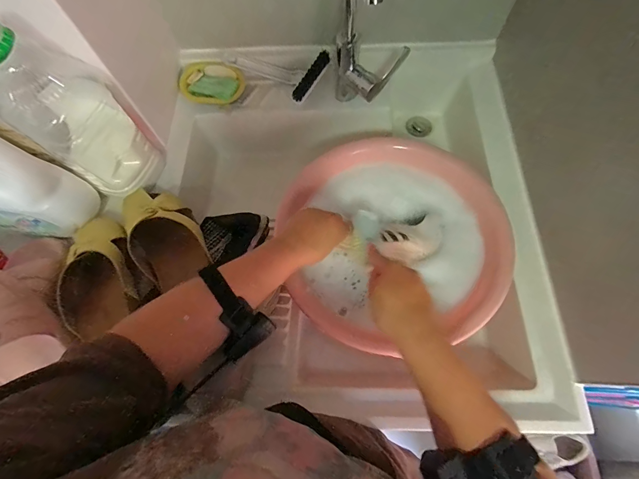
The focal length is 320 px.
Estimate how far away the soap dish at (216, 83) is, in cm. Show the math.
Edges: (178, 78), (246, 85)
Real size across the line of sight ≈ 13.6 cm
Size in pixels = √((246 - 178)² + (85 - 78)²) = 68 px
Distance = focal length × real size / size in pixels = 320 × 13.6 / 68 = 64.0 cm
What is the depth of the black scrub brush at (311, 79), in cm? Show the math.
Edges: (329, 52), (294, 101)
Real size across the line of sight ≈ 11.9 cm
Size in pixels = √((329 - 294)² + (101 - 52)²) = 60 px
Distance = focal length × real size / size in pixels = 320 × 11.9 / 60 = 63.5 cm
